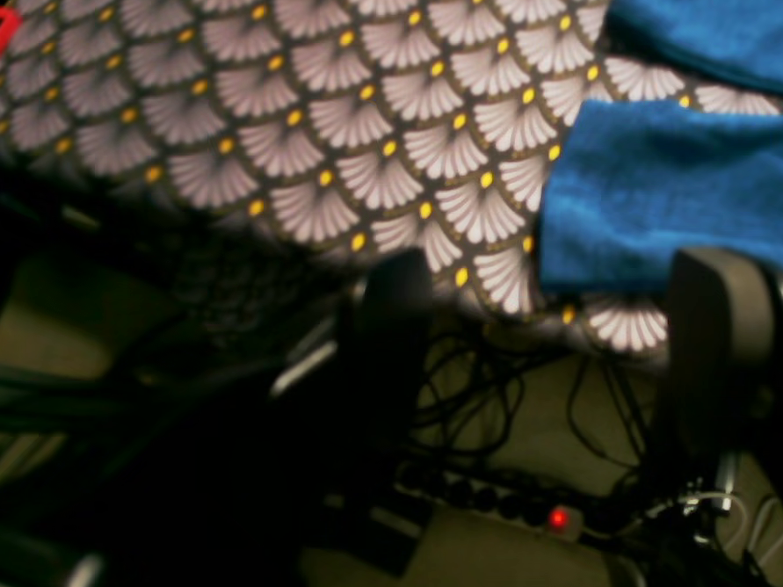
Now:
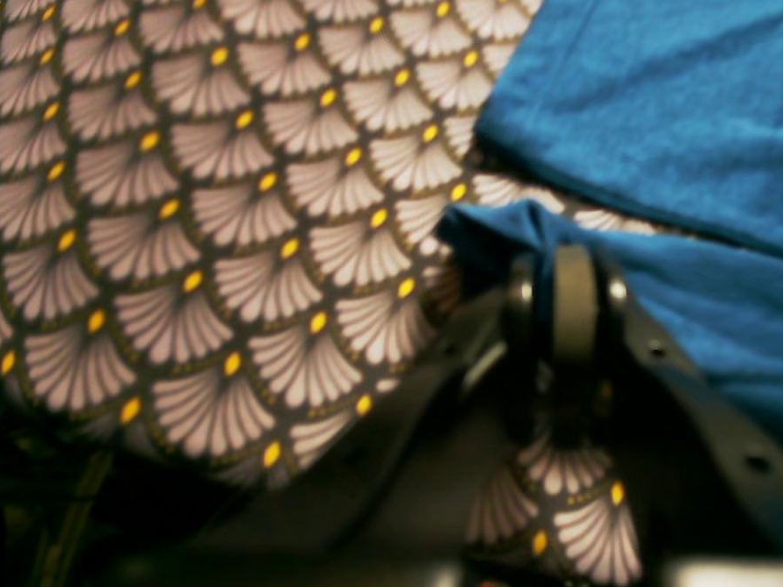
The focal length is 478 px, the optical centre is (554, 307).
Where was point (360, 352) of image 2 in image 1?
[522, 203]
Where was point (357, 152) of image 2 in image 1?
[505, 42]
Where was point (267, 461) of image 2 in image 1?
[458, 282]
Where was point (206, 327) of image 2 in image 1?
[403, 183]
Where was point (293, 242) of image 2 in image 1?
[462, 116]
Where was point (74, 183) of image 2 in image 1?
[292, 73]
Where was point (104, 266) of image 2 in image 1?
[325, 138]
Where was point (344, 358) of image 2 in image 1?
[509, 207]
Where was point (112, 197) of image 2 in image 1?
[323, 85]
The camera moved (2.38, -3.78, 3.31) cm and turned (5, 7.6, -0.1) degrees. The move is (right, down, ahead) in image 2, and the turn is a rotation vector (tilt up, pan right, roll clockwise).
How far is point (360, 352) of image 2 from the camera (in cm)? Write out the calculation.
Same point in image 1: (522, 203)
Lens distortion: small
Without the rotation = (522, 203) rotated by (-5, -7.6, 0.1) degrees = (458, 244)
Shift in y = 244 - 352 = -108 px
Pixels from centre = 244 - 307 = -63 px
Depth = (focal length × move down - pixels from centre × move ahead) / shift = (478 × (-3.78) - (-63) × 3.31) / (-108) = (-1806.84 - (-208.53)) / (-108) = -1598.31 / (-108) = 14.8 cm
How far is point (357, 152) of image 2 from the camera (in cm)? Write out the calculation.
Same point in image 1: (505, 42)
Lens distortion: small
Without the rotation = (505, 42) rotated by (-5, -7.6, 0.1) degrees = (444, 89)
Shift in x = 444 - 357 = 87 px
Pixels from centre = 444 - 554 = -110 px
Depth = (focal length × move right - pixels from centre × move ahead) / shift = (478 × 2.38 - (-110) × 3.31) / 87 = (1137.64 - (-364.1)) / 87 = 1501.74 / 87 = 17.3 cm
